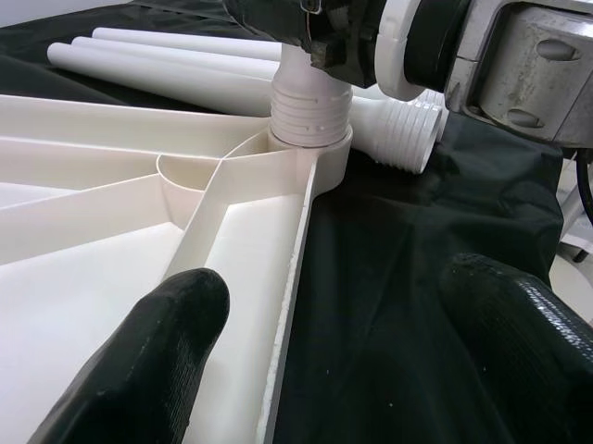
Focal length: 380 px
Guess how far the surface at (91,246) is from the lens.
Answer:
Roughly 19.9 cm from the viewpoint.
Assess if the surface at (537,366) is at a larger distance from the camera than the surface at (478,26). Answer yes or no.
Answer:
No
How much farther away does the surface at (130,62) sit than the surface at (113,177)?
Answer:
10.5 cm.
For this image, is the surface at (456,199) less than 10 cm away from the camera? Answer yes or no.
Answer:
No
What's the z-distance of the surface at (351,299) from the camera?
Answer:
About 18.1 cm from the camera.
